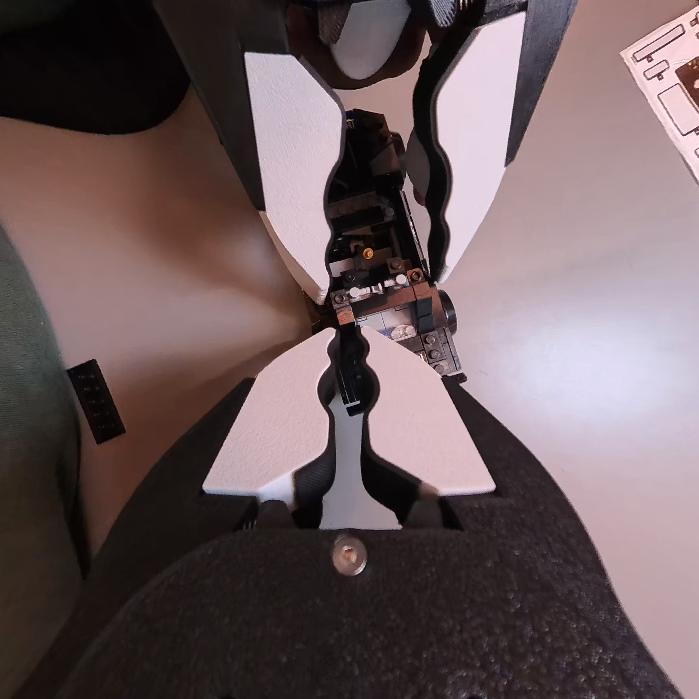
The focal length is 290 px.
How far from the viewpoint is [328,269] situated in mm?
127

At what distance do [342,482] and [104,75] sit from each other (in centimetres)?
27.5

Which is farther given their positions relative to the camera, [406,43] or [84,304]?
[84,304]

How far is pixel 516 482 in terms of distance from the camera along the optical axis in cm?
6.5

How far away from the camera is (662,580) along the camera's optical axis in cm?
17.6

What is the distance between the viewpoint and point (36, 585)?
0.131m

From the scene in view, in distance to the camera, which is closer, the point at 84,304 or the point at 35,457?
the point at 35,457

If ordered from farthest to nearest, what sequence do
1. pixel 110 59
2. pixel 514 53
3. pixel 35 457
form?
pixel 110 59
pixel 35 457
pixel 514 53

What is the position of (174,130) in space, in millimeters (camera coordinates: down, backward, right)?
(-139, -185, -111)

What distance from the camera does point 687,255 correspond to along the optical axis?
18.6 centimetres

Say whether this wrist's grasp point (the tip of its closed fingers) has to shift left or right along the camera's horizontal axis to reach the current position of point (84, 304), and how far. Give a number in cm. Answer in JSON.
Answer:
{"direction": "left", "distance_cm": 16.1}

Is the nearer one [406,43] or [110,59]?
[406,43]

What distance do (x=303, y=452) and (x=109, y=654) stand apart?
0.041 meters

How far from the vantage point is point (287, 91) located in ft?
0.268

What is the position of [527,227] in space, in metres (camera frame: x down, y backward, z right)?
(-0.077, -0.186, 0.113)

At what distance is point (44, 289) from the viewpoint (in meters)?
0.179

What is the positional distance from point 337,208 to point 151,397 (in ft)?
0.510

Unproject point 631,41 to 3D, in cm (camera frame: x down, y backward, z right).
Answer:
(-20.2, -19.2, 18.5)

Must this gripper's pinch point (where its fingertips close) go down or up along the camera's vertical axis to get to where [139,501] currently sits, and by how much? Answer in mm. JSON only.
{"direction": "down", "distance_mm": 40}

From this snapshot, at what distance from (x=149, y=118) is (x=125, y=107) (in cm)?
1.2

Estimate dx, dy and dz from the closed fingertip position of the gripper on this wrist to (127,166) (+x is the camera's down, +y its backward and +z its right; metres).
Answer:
(-0.107, -0.039, -0.139)

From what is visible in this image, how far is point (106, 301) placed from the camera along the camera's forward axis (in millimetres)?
179

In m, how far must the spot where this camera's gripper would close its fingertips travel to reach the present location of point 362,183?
0.083

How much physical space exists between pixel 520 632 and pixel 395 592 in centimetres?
1.8

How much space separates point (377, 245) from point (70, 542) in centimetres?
22.3

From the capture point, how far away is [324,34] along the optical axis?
0.248 ft

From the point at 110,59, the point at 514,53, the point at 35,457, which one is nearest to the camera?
the point at 514,53
